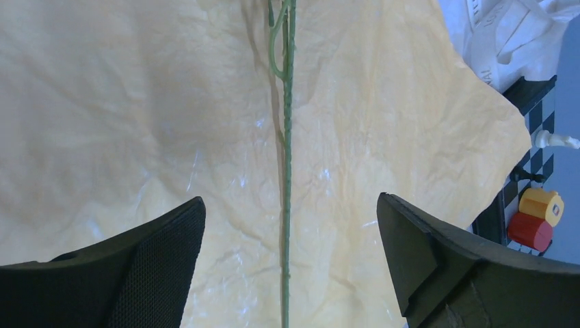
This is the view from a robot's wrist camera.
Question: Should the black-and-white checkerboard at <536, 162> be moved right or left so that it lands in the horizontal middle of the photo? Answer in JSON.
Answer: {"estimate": "left"}

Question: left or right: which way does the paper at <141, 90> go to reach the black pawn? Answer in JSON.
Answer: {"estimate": "right"}

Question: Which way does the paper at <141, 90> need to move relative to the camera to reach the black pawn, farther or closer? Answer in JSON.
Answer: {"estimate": "farther"}

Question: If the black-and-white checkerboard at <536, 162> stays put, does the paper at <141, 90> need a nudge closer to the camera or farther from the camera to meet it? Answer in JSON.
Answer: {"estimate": "farther"}

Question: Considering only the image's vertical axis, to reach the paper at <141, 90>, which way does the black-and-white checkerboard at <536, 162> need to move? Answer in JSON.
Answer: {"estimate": "up"}

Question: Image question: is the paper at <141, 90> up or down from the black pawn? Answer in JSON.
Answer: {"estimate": "up"}

